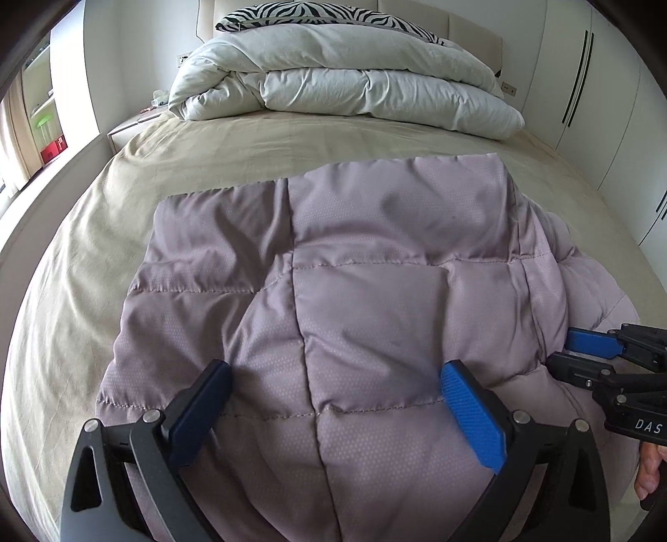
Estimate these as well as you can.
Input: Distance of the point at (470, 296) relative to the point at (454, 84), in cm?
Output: 64.0
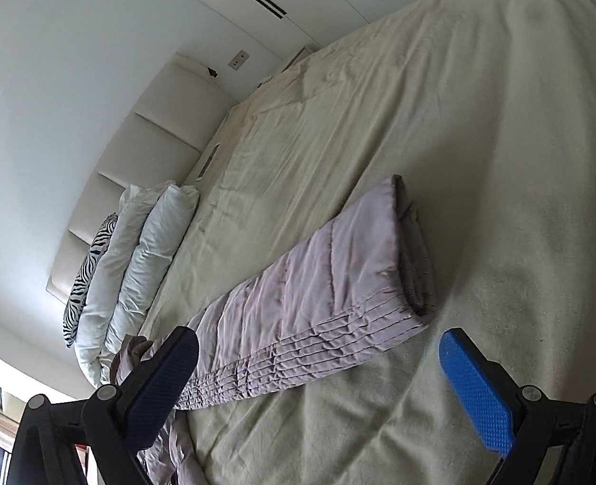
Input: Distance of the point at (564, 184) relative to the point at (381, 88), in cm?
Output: 30.5
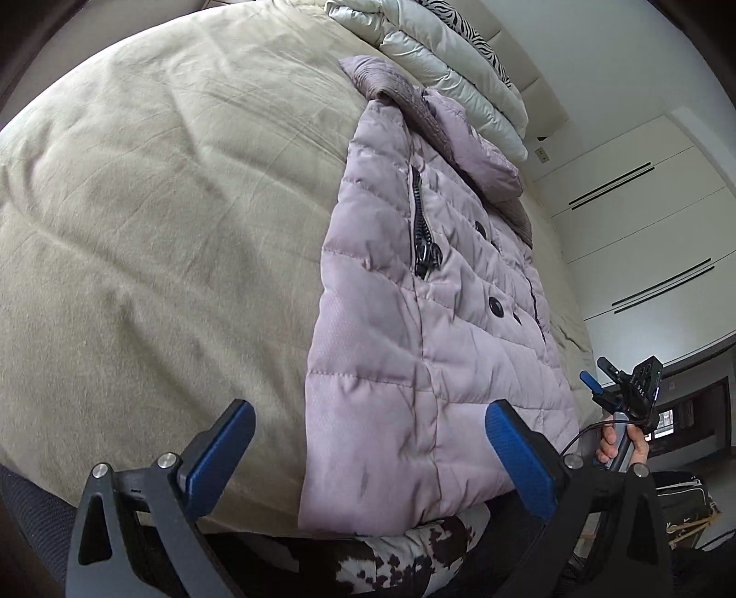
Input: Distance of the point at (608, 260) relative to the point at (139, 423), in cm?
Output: 229.7
